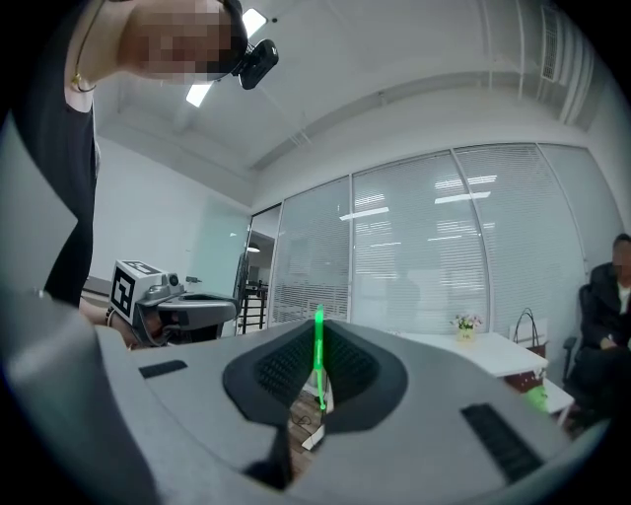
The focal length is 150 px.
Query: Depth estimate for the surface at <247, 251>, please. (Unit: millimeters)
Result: 2334 mm
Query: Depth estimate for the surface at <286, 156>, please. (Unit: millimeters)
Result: 2411 mm
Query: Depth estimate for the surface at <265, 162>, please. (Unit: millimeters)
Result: 2635 mm
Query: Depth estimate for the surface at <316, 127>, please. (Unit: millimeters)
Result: 1984 mm
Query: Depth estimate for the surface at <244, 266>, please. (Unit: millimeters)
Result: 1425 mm
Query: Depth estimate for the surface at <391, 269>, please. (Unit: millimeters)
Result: 1080 mm
